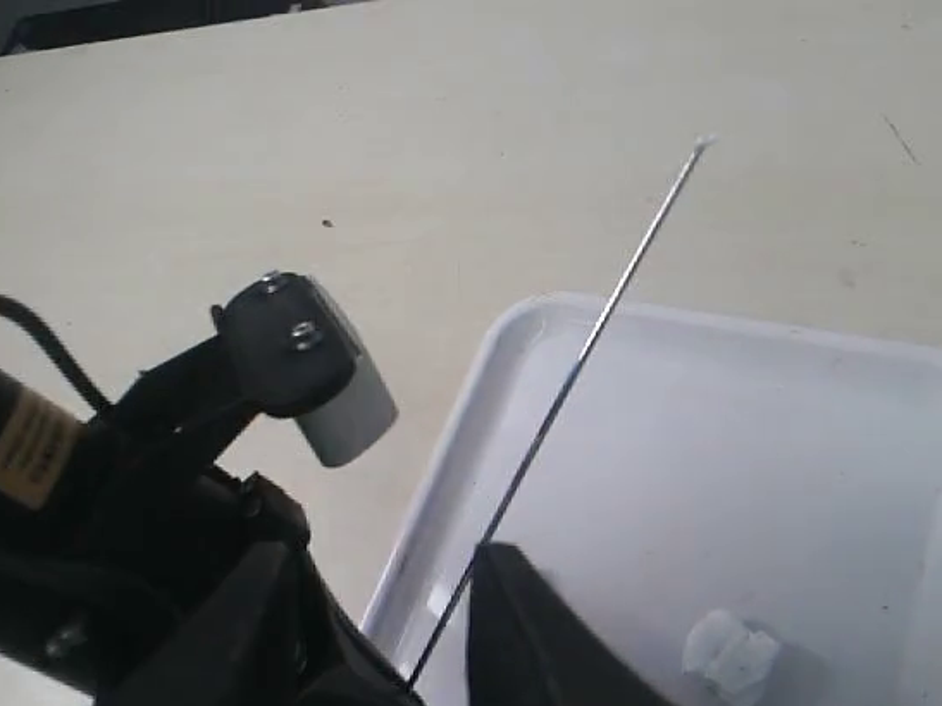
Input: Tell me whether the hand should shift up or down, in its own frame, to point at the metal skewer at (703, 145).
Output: up
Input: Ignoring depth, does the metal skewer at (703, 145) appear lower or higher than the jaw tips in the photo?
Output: higher
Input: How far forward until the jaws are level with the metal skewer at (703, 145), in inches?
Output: 11.9
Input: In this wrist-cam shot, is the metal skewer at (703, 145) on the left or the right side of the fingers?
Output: right
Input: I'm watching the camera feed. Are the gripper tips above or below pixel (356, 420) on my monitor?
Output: below
